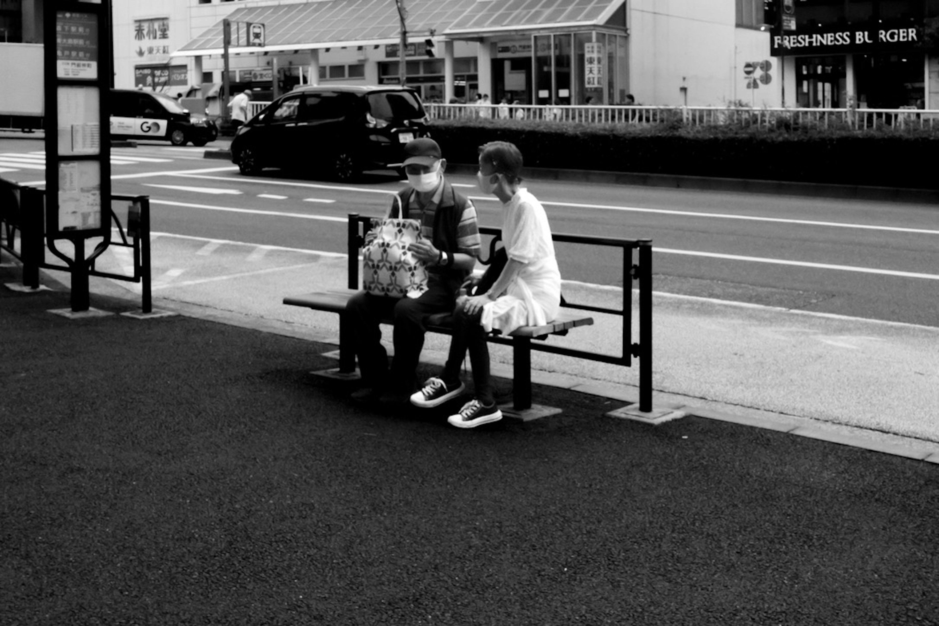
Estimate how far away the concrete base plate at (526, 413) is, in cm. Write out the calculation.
Opposite edges: (500, 408), (562, 411)
Real size ≈ 33.2 cm
Apparent size = √((562 − 500)² + (411 − 408)²) = 62 px
Focal length ≈ 1270 px
Depth = focal length × real size ÷ apparent size = 1270 × 33.2 ÷ 62 = 680.1 cm
